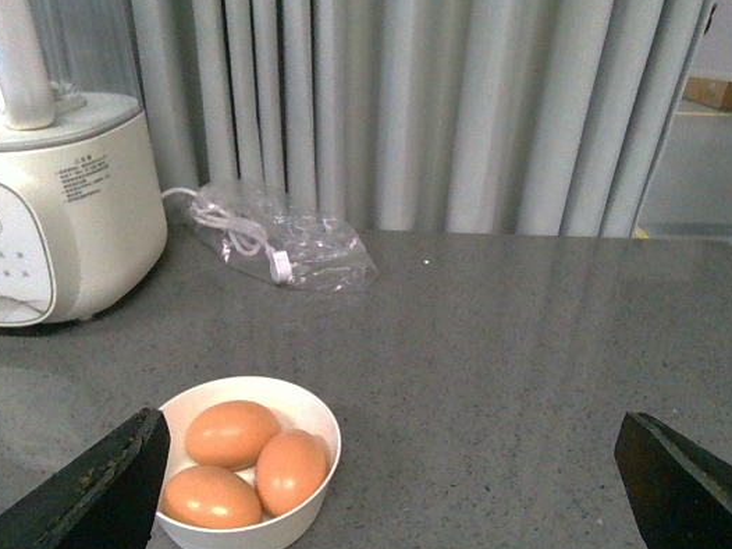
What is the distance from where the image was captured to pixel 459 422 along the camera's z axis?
1.295 feet

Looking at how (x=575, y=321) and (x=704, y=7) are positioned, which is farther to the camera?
(x=704, y=7)

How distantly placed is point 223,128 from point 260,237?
0.465 feet

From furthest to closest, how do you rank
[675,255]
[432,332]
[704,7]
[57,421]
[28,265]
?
[675,255] > [704,7] > [432,332] > [28,265] > [57,421]

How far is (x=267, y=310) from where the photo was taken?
525 mm

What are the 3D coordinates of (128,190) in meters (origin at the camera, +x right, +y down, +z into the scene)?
(-0.213, -0.075, 0.489)

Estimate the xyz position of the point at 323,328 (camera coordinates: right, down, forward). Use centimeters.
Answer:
(-3.9, 4.9, 49.9)

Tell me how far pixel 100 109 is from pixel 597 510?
502 mm

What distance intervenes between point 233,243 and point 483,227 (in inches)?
12.31

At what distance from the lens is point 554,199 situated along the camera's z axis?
694 millimetres

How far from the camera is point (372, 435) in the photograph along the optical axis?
1.249 feet

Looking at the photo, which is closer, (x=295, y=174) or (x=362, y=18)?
(x=362, y=18)

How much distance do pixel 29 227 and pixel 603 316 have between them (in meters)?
0.502

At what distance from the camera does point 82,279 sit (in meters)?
0.452

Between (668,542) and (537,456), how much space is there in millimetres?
301

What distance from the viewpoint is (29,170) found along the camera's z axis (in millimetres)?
400

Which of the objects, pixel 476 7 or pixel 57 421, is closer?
pixel 57 421

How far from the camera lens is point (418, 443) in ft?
1.228

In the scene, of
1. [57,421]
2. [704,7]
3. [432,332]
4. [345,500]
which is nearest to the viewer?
[345,500]

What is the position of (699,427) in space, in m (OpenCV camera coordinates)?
(0.239, 0.110, 0.403)

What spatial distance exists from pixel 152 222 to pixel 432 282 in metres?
0.290

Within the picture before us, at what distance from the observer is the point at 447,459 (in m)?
0.364

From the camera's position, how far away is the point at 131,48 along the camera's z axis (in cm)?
57.0
